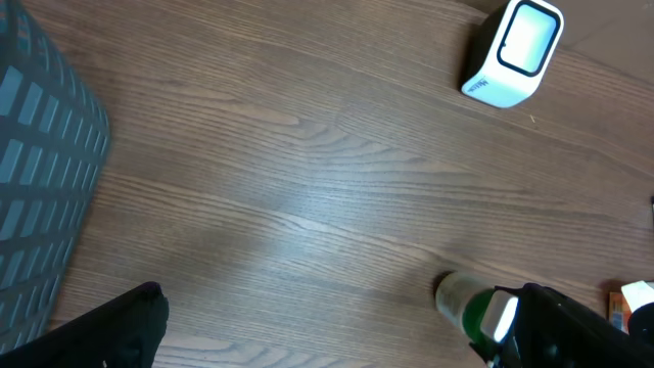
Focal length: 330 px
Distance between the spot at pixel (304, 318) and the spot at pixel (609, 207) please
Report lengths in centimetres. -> 53.0 centimetres.
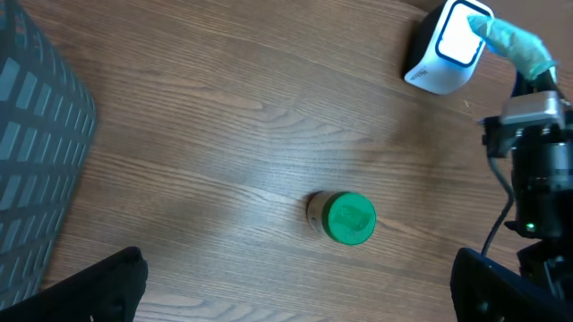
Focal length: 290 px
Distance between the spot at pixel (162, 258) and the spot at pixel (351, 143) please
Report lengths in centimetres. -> 31.6 centimetres.
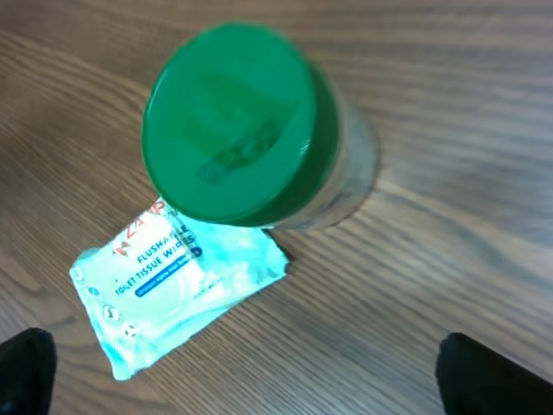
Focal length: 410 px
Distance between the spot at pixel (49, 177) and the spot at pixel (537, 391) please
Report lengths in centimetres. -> 31.3 centimetres.
